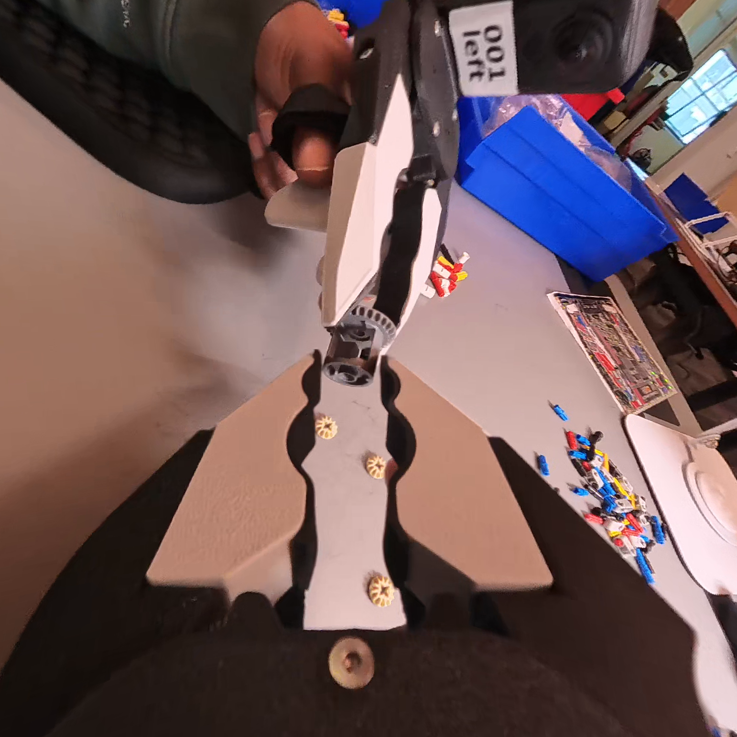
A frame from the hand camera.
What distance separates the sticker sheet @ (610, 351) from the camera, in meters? Maybe 0.49 meters.
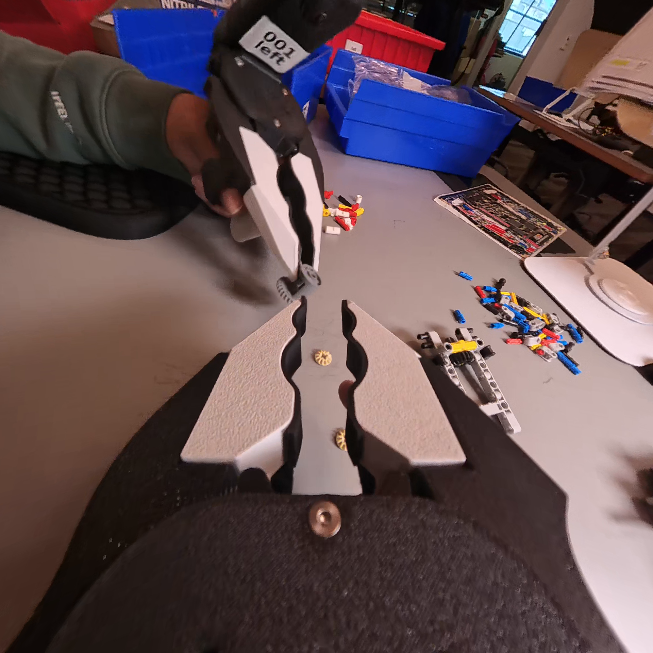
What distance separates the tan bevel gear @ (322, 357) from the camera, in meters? Maybe 0.21 meters.
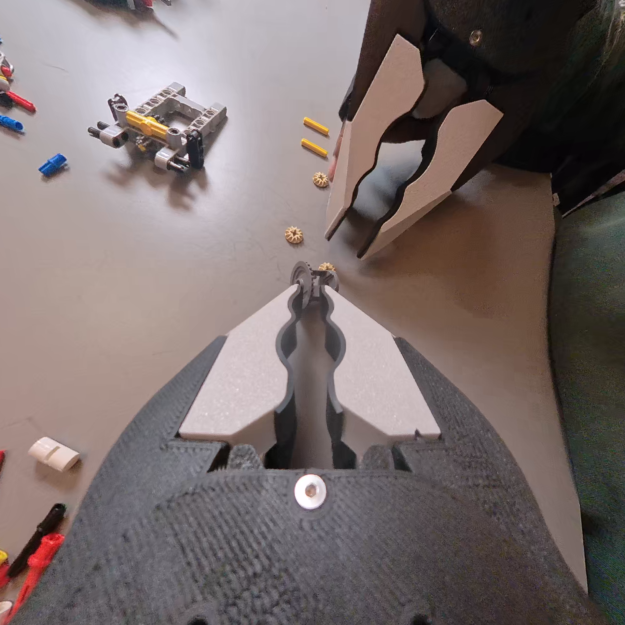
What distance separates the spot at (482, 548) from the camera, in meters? Maybe 0.04 meters.
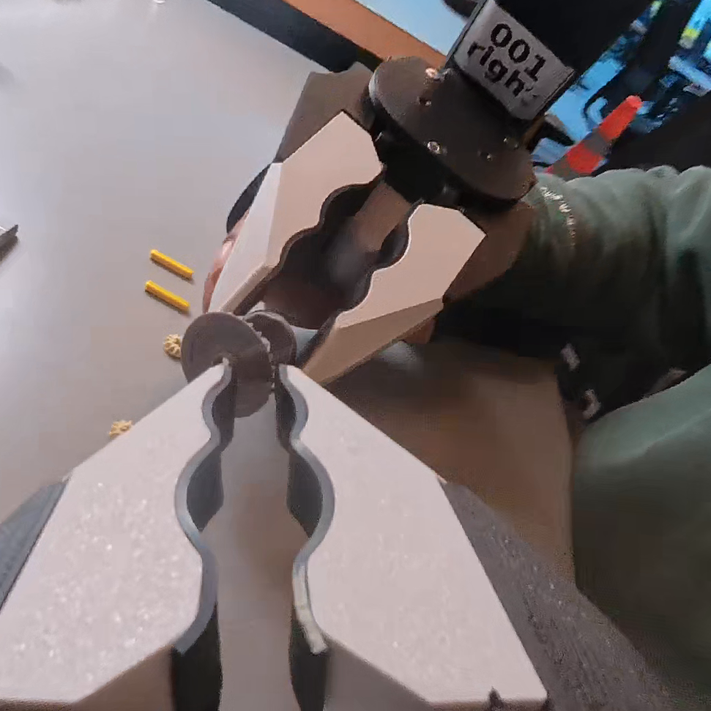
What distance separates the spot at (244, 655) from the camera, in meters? Maybe 0.18 meters.
